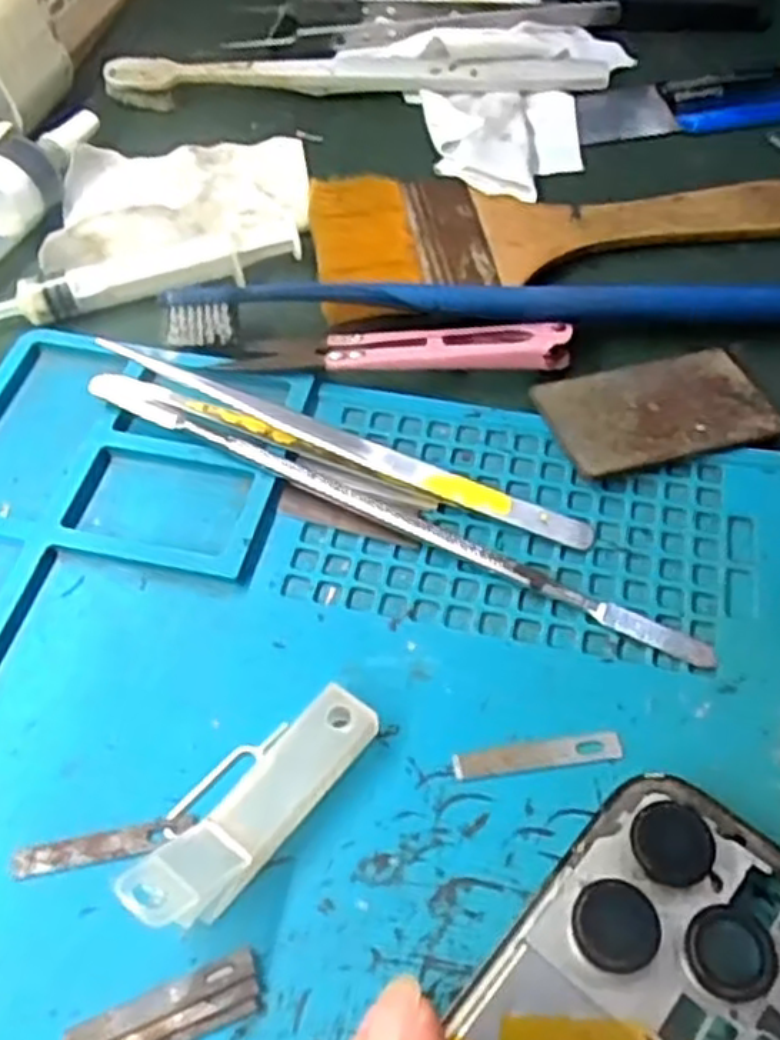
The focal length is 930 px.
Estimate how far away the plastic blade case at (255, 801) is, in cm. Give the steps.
Opposite edges: (142, 922), (372, 708)
Actual size across the view ≈ 6.3 cm
Size in the image = √((372 - 142)² + (922 - 708)²) = 314 px
Distance from the camera = focal length × actual size / size in the image = 930 × 6.3 / 314 = 18.7 cm
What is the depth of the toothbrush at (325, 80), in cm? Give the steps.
Opposite edges: (102, 83), (608, 83)
Actual size across the view ≈ 18.7 cm
Size in the image = 608 - 102 = 506 px
Distance from the camera = focal length × actual size / size in the image = 930 × 18.7 / 506 = 34.4 cm
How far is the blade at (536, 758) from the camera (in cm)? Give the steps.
Opposite edges: (452, 767), (620, 744)
Actual size across the view ≈ 3.6 cm
Size in the image = √((620 - 452)² + (767 - 744)²) = 170 px
Distance from the camera = focal length × actual size / size in the image = 930 × 3.6 / 170 = 19.7 cm
